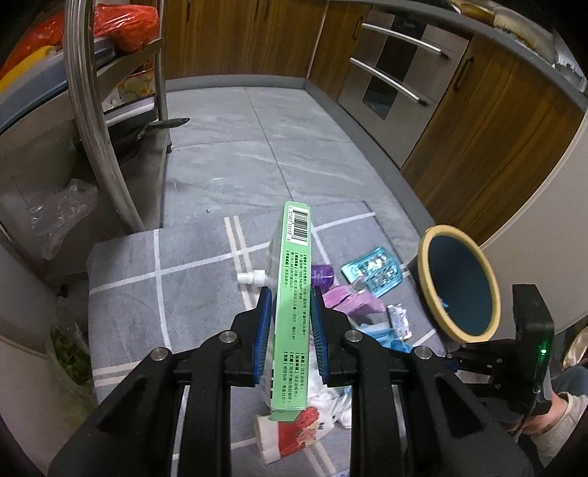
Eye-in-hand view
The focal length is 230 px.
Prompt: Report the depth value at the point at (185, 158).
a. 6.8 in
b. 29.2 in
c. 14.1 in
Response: b

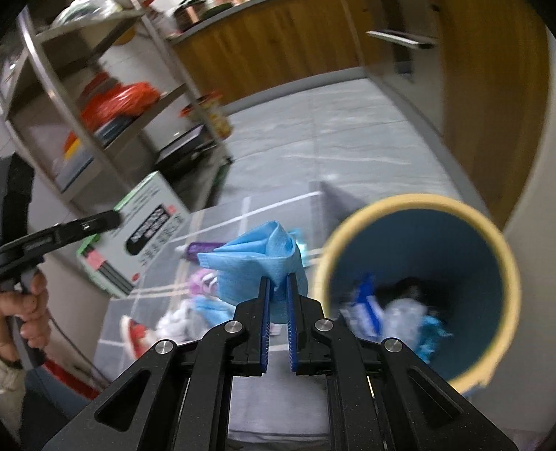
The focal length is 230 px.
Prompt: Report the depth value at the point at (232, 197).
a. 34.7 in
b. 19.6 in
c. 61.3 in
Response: a

